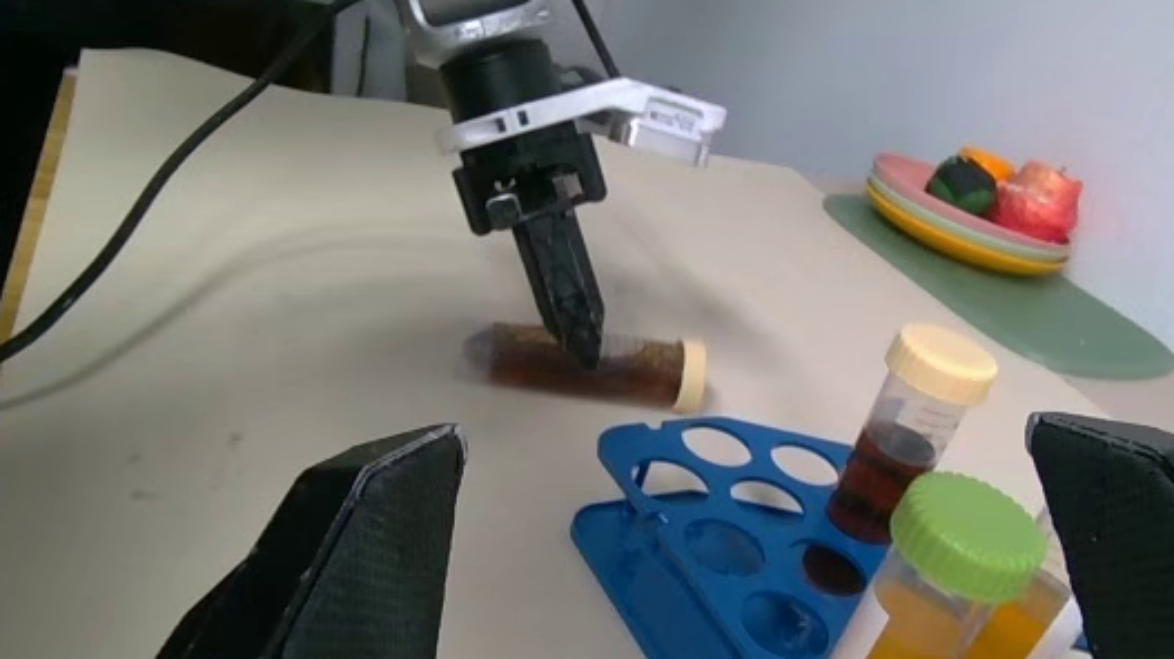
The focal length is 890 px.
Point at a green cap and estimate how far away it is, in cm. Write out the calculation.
Location: (961, 530)
Edges: (902, 497), (1031, 577)
Size in pixels = √((1031 - 902)² + (577 - 497)²) = 152 px
True size ≈ 3.2 cm
Distance = focal length × true size / size in pixels = 890 × 3.2 / 152 = 18.7 cm
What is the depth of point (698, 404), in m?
0.425
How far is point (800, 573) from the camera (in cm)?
28.3
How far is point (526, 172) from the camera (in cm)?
36.1
